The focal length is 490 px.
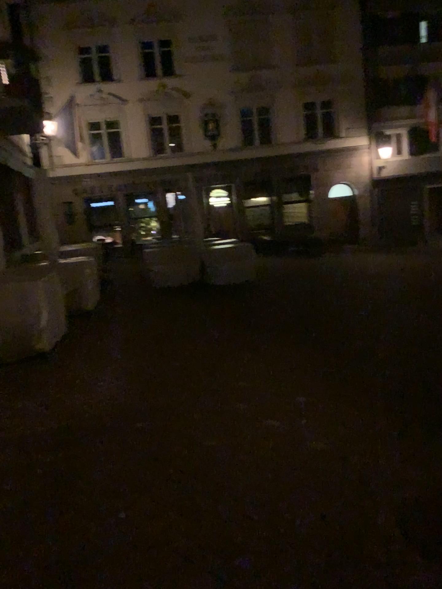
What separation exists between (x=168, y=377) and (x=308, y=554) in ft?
8.83

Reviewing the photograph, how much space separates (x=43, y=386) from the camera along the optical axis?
179 inches

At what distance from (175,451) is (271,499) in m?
0.82

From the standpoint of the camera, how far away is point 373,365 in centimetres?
486

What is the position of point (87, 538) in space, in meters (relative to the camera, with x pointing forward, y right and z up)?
(2.42, -0.66, -1.24)

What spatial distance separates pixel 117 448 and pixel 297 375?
2.04 metres

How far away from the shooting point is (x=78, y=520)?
101 inches

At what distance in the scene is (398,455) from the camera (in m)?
3.18

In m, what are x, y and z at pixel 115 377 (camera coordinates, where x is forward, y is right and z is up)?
(4.78, -1.02, -0.87)

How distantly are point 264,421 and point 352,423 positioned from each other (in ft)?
2.14

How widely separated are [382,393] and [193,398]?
1.62 m

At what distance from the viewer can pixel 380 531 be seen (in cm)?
242

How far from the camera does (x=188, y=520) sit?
8.36 feet

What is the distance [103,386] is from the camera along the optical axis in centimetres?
453

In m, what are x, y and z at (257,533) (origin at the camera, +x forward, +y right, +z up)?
(2.43, 0.19, -1.22)

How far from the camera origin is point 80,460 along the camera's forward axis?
319cm

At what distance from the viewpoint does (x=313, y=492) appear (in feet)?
9.10
